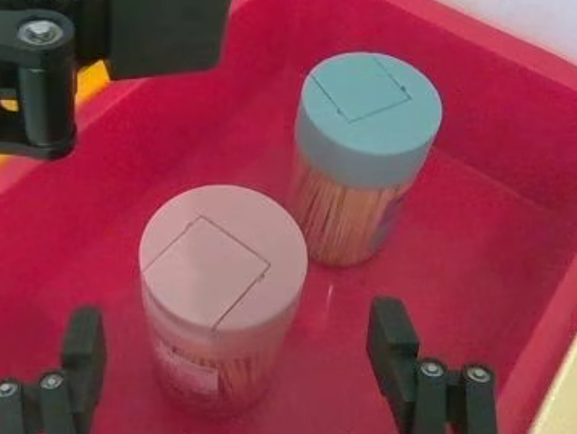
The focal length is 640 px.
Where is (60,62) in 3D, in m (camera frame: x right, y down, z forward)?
(-0.026, -0.018, 0.070)

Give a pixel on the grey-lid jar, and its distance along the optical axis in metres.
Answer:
[366, 120], 0.223 metres

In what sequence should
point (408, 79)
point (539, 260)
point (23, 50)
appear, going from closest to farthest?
point (23, 50) → point (408, 79) → point (539, 260)

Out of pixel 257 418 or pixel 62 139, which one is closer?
pixel 62 139

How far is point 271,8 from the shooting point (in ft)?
0.968

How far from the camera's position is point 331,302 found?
0.902 ft

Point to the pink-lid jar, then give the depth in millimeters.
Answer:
[224, 278], 182 millimeters

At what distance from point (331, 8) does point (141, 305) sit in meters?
0.164

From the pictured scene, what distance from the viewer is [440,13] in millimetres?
284

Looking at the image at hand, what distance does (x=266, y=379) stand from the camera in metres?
0.229

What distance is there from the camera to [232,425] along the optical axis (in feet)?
0.795

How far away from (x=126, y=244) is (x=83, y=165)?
5.2cm

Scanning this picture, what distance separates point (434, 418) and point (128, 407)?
0.137m

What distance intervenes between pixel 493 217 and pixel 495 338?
0.200 ft

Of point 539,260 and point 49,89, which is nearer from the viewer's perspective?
point 49,89

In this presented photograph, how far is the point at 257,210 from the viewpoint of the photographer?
0.197 m

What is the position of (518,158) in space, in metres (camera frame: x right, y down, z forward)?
(0.103, -0.027, 0.303)

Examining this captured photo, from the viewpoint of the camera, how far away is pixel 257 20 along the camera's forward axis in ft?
0.949

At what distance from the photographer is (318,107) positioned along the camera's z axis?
0.734 feet
